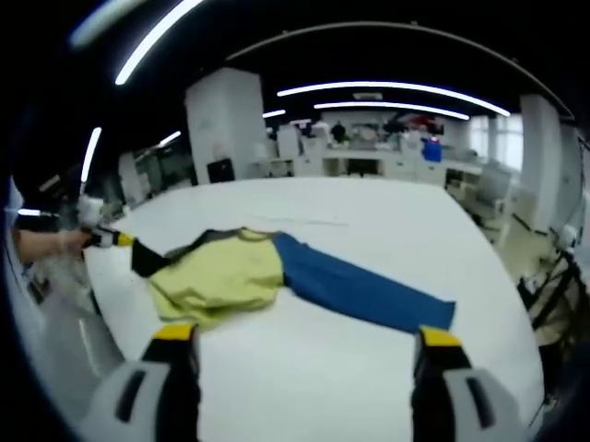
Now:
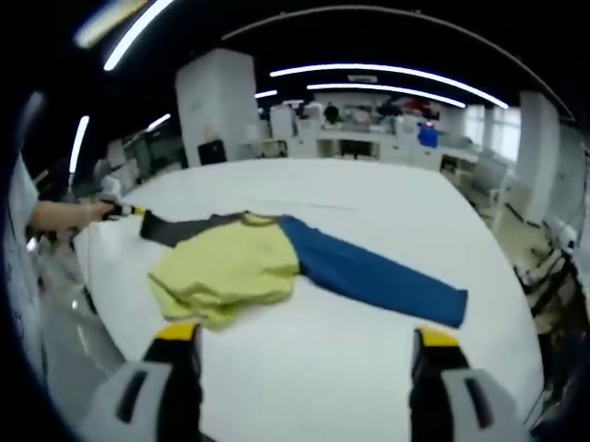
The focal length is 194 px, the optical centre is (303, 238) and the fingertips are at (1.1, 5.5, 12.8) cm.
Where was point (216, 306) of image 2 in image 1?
[202, 309]
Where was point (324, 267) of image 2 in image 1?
[308, 279]
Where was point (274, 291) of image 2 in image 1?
[255, 298]
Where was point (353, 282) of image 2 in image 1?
[337, 295]
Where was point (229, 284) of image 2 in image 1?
[216, 290]
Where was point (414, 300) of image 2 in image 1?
[398, 312]
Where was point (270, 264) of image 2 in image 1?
[257, 275]
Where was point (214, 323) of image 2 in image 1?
[201, 324]
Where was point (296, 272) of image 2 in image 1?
[280, 283]
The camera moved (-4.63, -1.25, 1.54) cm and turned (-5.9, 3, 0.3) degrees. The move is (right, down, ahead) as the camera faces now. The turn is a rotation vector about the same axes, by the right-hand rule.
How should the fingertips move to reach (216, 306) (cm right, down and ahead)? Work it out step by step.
In image 1: (202, 309)
Lens distortion: too large to triangulate
Depth ≈ 26.2 cm
Right of the camera ≈ -13.4 cm
Down from the camera ≈ 10.4 cm
Offset = (right, down, depth) − fingertips = (-13.4, 10.4, 26.2) − (1.1, 5.5, 12.8) = (-14.5, 4.9, 13.4) cm
Would closing now pinch that exact spot? no
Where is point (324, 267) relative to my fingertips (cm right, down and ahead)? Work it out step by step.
In image 1: (308, 279)
Lens distortion: small
With the camera's turn undone = (308, 279) rotated by (5.9, -3, -0.3) degrees = (298, 259)
Disparity in x = 298 − 324 = -26 px
Pixels from centre = 298 − 303 = -5 px
Depth = (focal length × move right − pixels from centre × move ahead) ÷ disparity = (194 × (-4.63) − (-5) × 1.54) ÷ (-26) = (-898.22 − (-7.7)) ÷ (-26) = -890.52 ÷ (-26) = 34.3 cm
Right of the camera = (x − centre x) × depth ÷ focal length = (324 − 303) × 34.3 ÷ 194 = 3.7 cm
Down from the camera = (y − centre y) × depth ÷ focal length = (267 − 238) × 34.3 ÷ 194 = 5.1 cm
Offset = (right, down, depth) − fingertips = (3.7, 5.1, 34.3) − (1.1, 5.5, 12.8) = (2.6, -0.4, 21.5) cm
Would closing now pinch that exact spot? no
